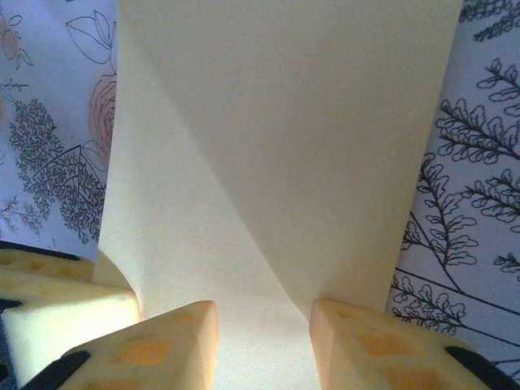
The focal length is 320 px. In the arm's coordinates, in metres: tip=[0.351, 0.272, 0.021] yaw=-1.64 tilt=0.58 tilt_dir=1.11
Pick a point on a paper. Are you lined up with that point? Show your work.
Paper: at (271, 129)
Spot straight below the gripper: (277, 303)
Error right in the picture ≈ -0.002 m
Error up in the picture ≈ 0.053 m
Picture right, in the arm's axes = (cos(yaw), sin(yaw)) = (cos(-1.64), sin(-1.64)) = (-0.069, -0.998)
Picture up, in the arm's axes = (-sin(yaw), cos(yaw)) = (0.998, -0.069)
Move = error right × picture right + error up × picture up = -0.002 × (-0.069, -0.998) + 0.053 × (0.998, -0.069) = (0.053, -0.002) m
Goal = tip + move = (0.351, 0.272) + (0.053, -0.002) = (0.404, 0.270) m
Distance to move = √(0.053² + (-0.002)²) = 0.053 m
Lined up (within 0.02 m)? 0.053 ≥ 0.02, so no
